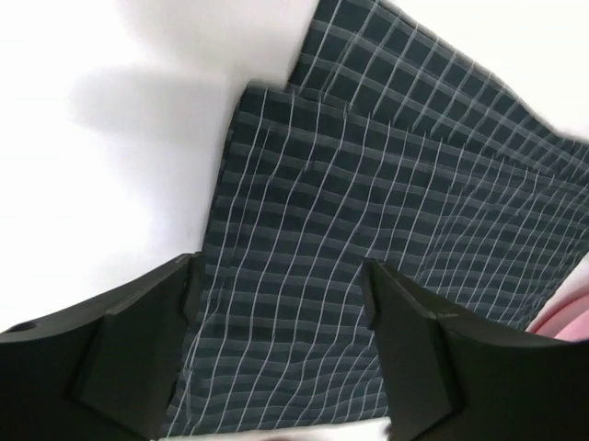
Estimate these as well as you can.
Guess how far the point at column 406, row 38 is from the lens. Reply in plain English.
The distance between the lens and the point at column 406, row 38 is 198 mm.

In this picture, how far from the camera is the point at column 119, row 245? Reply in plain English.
The point at column 119, row 245 has a depth from the camera of 202 mm.

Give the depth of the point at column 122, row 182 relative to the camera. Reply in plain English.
The point at column 122, row 182 lies at roughly 186 mm from the camera.

